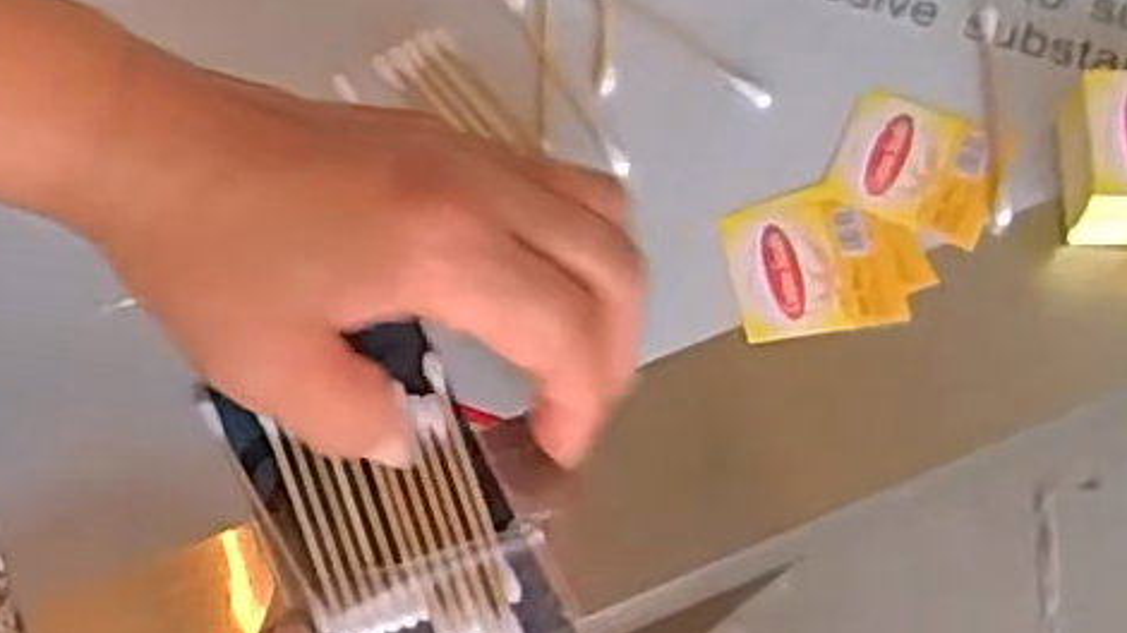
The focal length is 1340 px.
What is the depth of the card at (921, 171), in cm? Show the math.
Edges: (840, 138), (993, 199)
Physical size ≈ 4.6 cm
Apparent size = √((993 - 840)² + (199 - 138)²) = 165 px
Depth = focal length × physical size / apparent size = 1340 × 4.6 / 165 = 37.4 cm
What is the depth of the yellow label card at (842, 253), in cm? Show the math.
Edges: (729, 278), (921, 244)
Physical size ≈ 5.3 cm
Apparent size = √((921 - 729)² + (278 - 244)²) = 195 px
Depth = focal length × physical size / apparent size = 1340 × 5.3 / 195 = 36.4 cm
